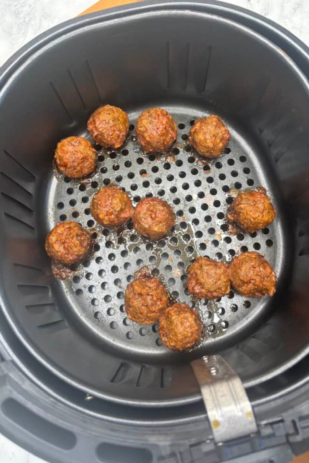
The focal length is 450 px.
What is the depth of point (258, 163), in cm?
39.0
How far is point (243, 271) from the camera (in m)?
0.350
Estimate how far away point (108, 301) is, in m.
0.371
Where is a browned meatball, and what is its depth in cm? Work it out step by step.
Pixel: (145, 300)
Opposite edges: (137, 323), (153, 278)
Size in the image = √((153 − 137)² + (323 − 278)²) = 48 px
Actual size ≈ 3.7 cm
Depth = focal length × actual size ÷ size in the image = 450 × 3.7 ÷ 48 = 34.7 cm
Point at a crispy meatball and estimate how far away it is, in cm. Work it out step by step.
Pixel: (252, 210)
Opposite edges: (228, 218), (272, 204)
Size in the image = √((272 − 228)² + (218 − 204)²) = 46 px
Actual size ≈ 3.6 cm
Depth = focal length × actual size ÷ size in the image = 450 × 3.6 ÷ 46 = 35.2 cm
